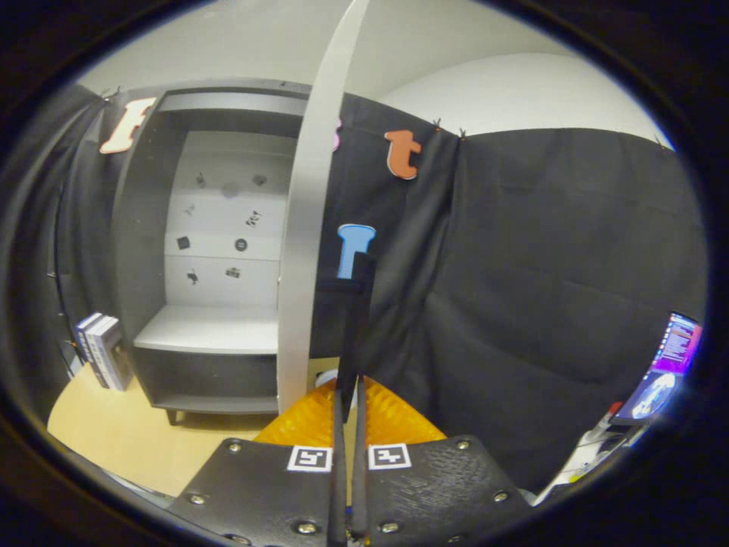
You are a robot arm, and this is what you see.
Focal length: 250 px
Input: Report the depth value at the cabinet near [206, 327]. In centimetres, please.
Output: I'd say 48.7 cm.
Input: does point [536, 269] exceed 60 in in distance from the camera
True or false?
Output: false
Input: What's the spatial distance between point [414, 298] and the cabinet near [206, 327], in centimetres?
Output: Somewhere around 95.8 cm.
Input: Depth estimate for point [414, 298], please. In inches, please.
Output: 47.8 in or so.
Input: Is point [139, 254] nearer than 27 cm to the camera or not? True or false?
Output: false
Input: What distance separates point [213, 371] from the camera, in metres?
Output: Roughly 0.566 m from the viewpoint.
